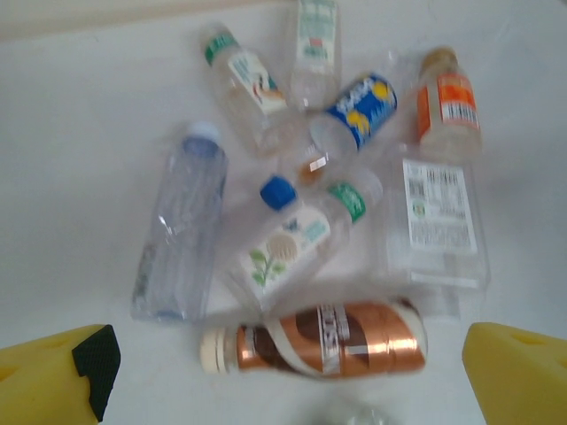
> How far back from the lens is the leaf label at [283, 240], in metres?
0.267
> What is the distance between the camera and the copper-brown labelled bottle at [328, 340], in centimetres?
24.2
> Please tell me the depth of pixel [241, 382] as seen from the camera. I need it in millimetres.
275
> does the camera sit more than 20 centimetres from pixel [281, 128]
Yes.
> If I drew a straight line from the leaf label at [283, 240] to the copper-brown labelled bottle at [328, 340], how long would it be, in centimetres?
7.8
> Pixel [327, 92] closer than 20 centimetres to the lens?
No.
